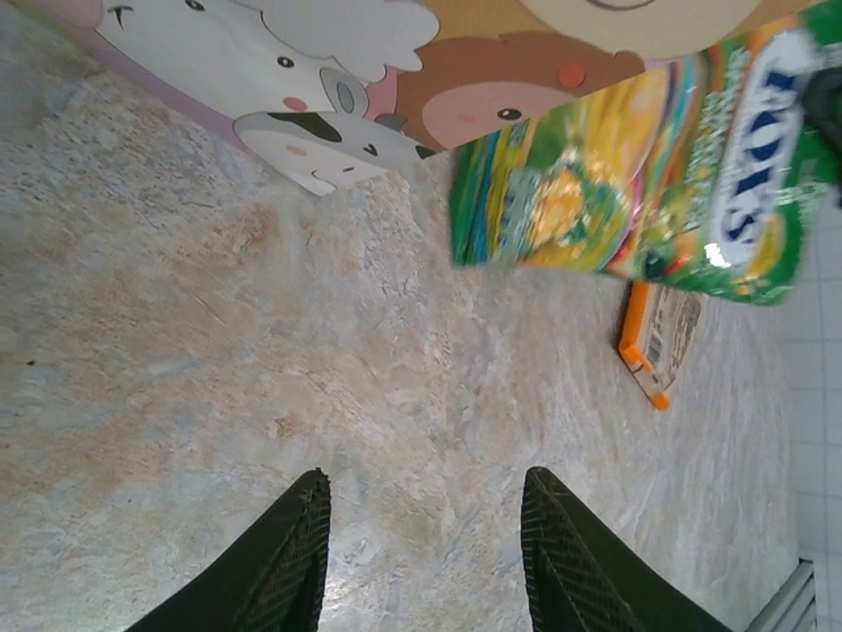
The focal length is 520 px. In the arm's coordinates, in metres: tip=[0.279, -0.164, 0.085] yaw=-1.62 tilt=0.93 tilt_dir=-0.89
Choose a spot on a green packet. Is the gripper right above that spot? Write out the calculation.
Green packet: at (686, 177)
Where the gripper would land: (236, 448)
Error right in the picture ≈ 0.153 m
Error up in the picture ≈ 0.100 m
Picture right, in the arm's axes = (cos(yaw), sin(yaw)) = (cos(-1.62), sin(-1.62)) = (-0.049, -0.999)
Picture up, in the arm's axes = (-sin(yaw), cos(yaw)) = (0.999, -0.049)
Move = error right × picture right + error up × picture up = 0.153 × (-0.049, -0.999) + 0.100 × (0.999, -0.049) = (0.092, -0.158) m
Goal = tip + move = (0.279, -0.164) + (0.092, -0.158) = (0.371, -0.322) m
Length of the move = √(0.092² + (-0.158)²) = 0.183 m
Lined up (within 0.02 m)? 0.183 ≥ 0.02, so no
